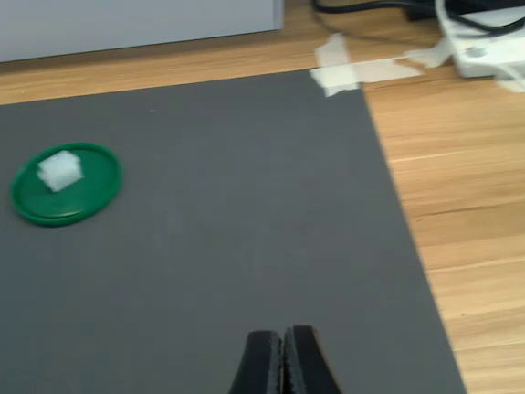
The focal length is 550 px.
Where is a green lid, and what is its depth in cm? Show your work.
Pixel: (91, 196)
Edge pixels: (15, 210), (117, 159)
Size in pixels = √((117 − 15)² + (210 − 159)²) = 114 px
Actual size ≈ 8.9 cm
Depth = focal length × actual size ÷ size in pixels = 550 × 8.9 ÷ 114 = 42.9 cm
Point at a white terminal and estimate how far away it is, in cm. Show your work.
Pixel: (58, 171)
Edge pixels: (42, 180), (80, 160)
Size in pixels = √((80 − 42)² + (180 − 160)²) = 43 px
Actual size ≈ 3.5 cm
Depth = focal length × actual size ÷ size in pixels = 550 × 3.5 ÷ 43 = 44.8 cm
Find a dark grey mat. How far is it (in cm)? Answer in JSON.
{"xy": [237, 228], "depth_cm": 42.1}
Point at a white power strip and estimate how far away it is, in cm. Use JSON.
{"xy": [501, 54], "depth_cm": 50.9}
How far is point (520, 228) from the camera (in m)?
0.405
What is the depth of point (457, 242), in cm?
40.1
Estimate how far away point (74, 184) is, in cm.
45.6
